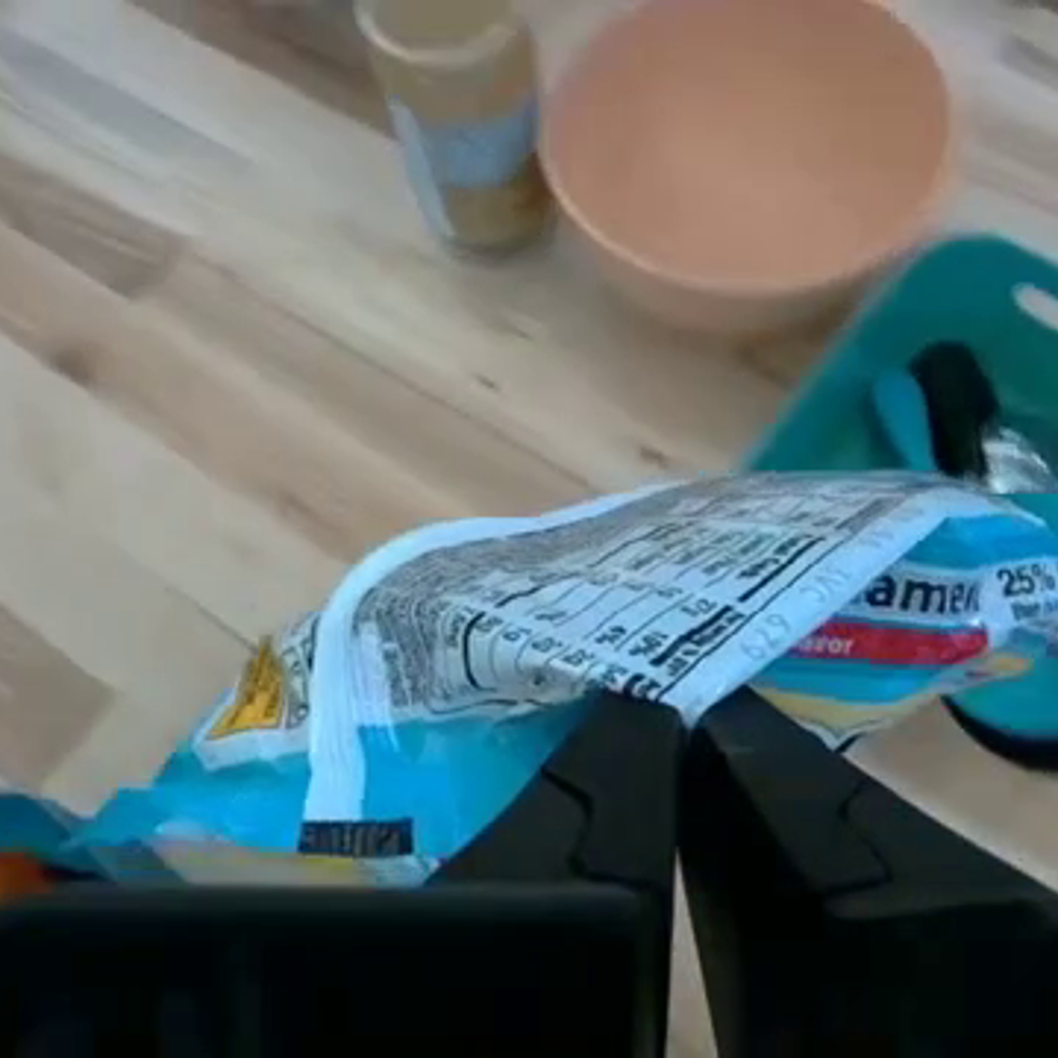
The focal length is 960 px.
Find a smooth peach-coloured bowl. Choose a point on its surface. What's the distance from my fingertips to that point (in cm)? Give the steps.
Where the fingertips would meet: pixel (682, 698), depth ≈ 10.9 cm
Smooth peach-coloured bowl: pixel (747, 119), depth ≈ 40.2 cm
Ahead = object depth - fingertip depth = 40.2 - 10.9 = 29.3 cm
Right of the fingertips ≈ 5.6 cm
Down from the fingertips ≈ -19.4 cm
Straight-line distance = √(ahead² + right² + down²) = √(29.3² + 5.6² + (-19.4)²) = 35.6 cm
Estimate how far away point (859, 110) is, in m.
0.376
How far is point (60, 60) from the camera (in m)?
0.480
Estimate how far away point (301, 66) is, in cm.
46.6
